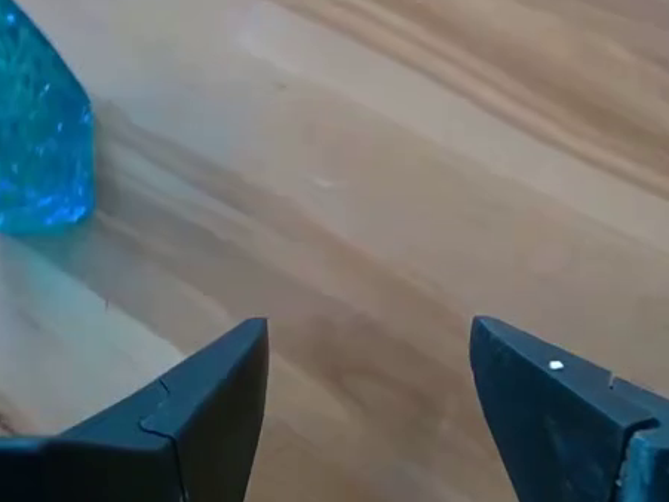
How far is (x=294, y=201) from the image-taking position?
0.468 ft

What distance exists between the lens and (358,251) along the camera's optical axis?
137 mm

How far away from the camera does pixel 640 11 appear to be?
13.0 centimetres

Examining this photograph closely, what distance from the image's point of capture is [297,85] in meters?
0.146

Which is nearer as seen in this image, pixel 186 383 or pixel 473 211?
pixel 186 383

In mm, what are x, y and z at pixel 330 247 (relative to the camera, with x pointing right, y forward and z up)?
(-1, 139, 1)

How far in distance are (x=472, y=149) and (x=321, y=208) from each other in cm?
4.5

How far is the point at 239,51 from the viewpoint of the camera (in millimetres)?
151

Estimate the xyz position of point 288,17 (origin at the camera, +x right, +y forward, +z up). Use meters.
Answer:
(-0.014, 0.149, 0.072)

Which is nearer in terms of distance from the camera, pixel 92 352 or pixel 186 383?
pixel 186 383

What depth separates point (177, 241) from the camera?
14.8 cm

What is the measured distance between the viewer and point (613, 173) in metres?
0.127

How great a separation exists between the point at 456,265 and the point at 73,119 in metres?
0.119

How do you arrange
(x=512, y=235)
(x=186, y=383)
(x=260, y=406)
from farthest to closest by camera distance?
(x=512, y=235), (x=260, y=406), (x=186, y=383)

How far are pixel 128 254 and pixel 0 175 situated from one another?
4.6 cm

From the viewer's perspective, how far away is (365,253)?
137 mm

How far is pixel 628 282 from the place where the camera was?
0.405 ft

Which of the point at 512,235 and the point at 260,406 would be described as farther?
the point at 512,235

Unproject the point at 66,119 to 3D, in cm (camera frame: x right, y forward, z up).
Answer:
(-7.7, 13.7, 3.8)

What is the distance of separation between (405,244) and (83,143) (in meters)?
0.103

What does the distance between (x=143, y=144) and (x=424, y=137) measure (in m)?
0.089

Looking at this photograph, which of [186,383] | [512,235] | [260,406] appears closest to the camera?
[186,383]

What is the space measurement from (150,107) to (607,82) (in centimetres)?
13.5
